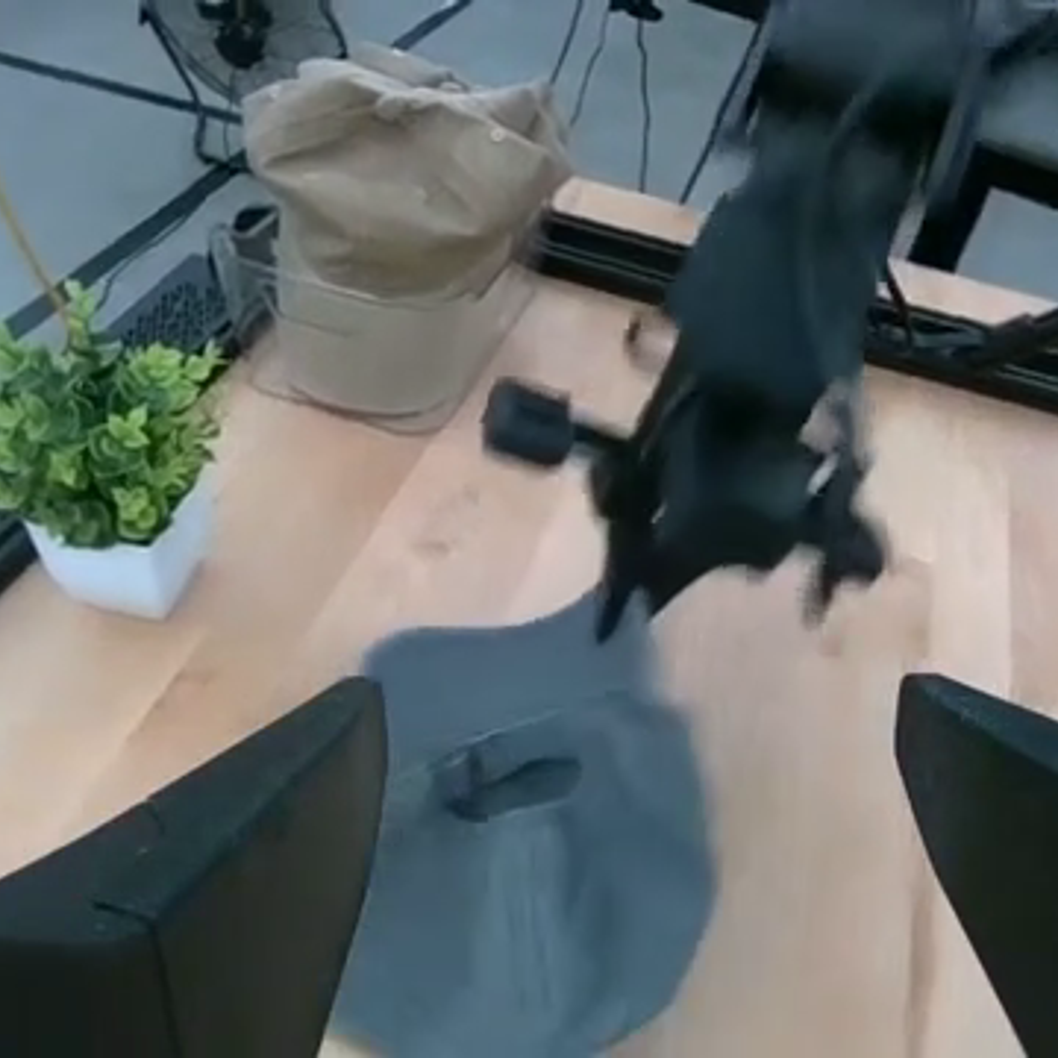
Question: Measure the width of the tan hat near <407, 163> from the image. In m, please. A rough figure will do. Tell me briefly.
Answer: 0.19 meters wide.

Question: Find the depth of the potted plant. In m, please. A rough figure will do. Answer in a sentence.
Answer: I'd estimate 0.42 meters.

